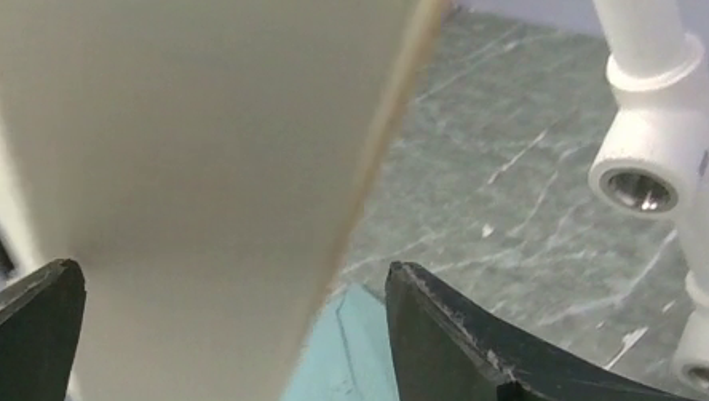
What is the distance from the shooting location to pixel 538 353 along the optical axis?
9.5 centimetres

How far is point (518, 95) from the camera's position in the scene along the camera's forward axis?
82.3cm

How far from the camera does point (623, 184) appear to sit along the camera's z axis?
29.0 cm

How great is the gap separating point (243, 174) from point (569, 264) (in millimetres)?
565

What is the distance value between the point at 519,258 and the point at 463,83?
0.966 feet

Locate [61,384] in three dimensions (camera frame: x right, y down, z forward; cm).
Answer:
(-5.7, 3.6, 12.9)

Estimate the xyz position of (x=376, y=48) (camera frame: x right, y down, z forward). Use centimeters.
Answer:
(0.3, -2.1, 9.5)

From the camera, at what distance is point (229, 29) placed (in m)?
0.093

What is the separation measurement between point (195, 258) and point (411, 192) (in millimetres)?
664

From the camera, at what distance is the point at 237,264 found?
13.9cm

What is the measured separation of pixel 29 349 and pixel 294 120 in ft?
0.193

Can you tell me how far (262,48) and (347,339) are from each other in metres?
0.619

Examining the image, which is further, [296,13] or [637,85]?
[637,85]

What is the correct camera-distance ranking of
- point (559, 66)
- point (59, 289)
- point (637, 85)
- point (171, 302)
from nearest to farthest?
point (59, 289) → point (171, 302) → point (637, 85) → point (559, 66)

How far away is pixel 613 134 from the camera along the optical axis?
0.950 ft

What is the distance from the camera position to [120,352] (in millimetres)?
165

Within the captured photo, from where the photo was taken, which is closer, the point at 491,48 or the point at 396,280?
the point at 396,280

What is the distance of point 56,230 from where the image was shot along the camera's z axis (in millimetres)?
129

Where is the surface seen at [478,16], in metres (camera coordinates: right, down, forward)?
(0.165, -0.251, 0.971)

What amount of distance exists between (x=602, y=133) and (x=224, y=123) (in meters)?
0.676

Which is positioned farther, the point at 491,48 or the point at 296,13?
the point at 491,48

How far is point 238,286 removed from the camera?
0.145 m

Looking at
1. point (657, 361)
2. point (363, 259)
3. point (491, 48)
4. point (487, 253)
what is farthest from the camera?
point (491, 48)
